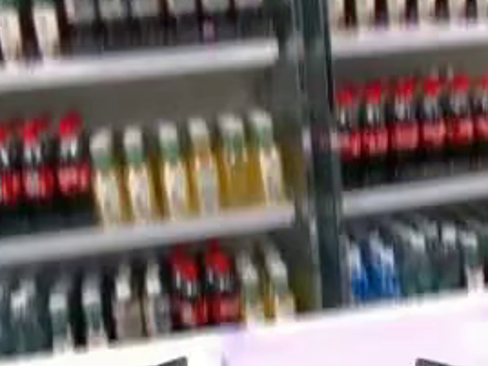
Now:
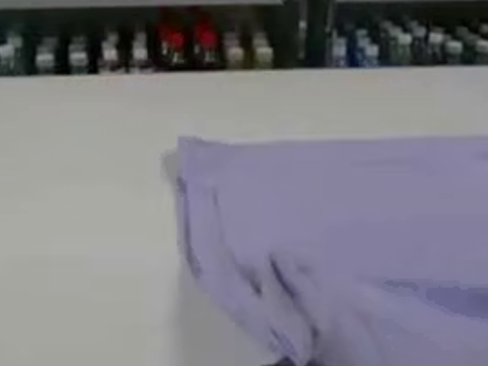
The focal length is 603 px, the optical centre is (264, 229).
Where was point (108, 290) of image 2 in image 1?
out of view
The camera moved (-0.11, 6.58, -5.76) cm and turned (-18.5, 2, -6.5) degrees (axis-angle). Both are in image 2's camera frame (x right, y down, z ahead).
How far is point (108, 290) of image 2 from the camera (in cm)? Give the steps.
Same point in image 1: out of view, so can't triangulate
Estimated depth ≈ 34.0 cm
